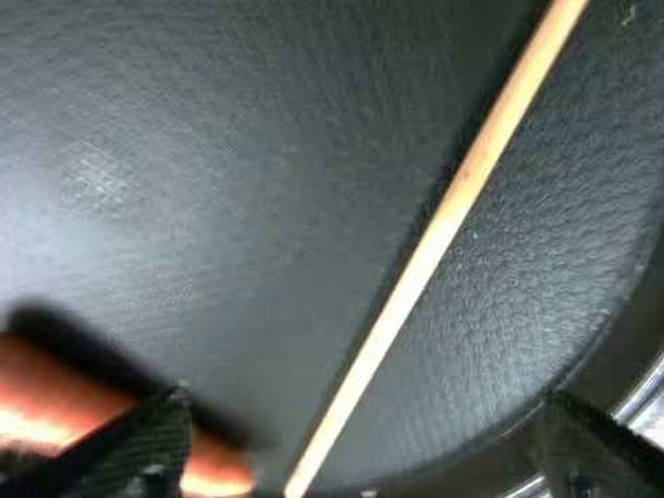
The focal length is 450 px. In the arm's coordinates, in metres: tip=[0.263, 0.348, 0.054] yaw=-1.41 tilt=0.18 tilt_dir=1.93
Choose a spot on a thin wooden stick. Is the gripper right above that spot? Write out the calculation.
Thin wooden stick: at (453, 212)
Where the gripper would land: (398, 276)
Error right in the image: about 0.016 m
Error up in the image: about 0.024 m
Image right, in the arm's axes = (cos(yaw), sin(yaw)) = (cos(-1.41), sin(-1.41)) = (0.160, -0.987)
Image up, in the arm's axes = (-sin(yaw), cos(yaw)) = (0.987, 0.160)
Move = error right * image right + error up * image up = 0.016 * (0.160, -0.987) + 0.024 * (0.987, 0.160) = (0.026, -0.012) m
New position = tip + move = (0.263, 0.348) + (0.026, -0.012) = (0.289, 0.336) m
Distance to move = sqrt(0.026^2 + (-0.012)^2) = 0.029 m
Lined up (within 0.02 m)? 0.029 >= 0.02, so no
